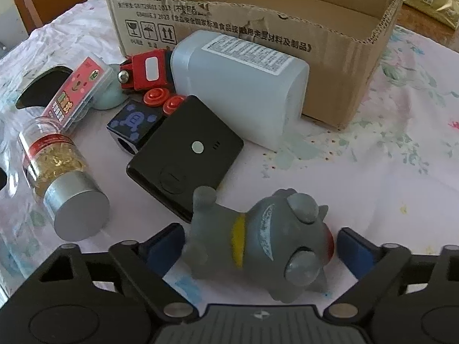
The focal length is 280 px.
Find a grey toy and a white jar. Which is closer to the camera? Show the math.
Grey toy: at (282, 243), depth ≈ 10.8 cm
White jar: at (252, 86), depth ≈ 15.4 cm
Depths: 10.8 < 15.4
Answer: grey toy
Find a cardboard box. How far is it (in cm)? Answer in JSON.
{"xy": [332, 16], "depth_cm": 31.0}
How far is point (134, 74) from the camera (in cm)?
18.8
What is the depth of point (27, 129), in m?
0.15
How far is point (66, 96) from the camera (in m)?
0.20
